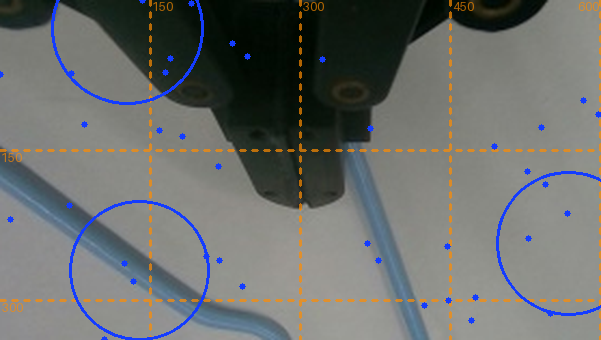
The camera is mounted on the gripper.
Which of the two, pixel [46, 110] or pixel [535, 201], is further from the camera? pixel [535, 201]
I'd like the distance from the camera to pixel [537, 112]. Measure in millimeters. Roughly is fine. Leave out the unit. 122
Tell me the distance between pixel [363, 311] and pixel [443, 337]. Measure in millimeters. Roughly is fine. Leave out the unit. 27
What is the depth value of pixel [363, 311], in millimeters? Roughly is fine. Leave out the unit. 126
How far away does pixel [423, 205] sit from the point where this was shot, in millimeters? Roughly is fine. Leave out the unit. 122
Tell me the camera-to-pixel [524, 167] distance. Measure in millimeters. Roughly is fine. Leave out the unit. 125
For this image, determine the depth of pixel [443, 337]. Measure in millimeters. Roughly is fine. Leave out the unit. 132
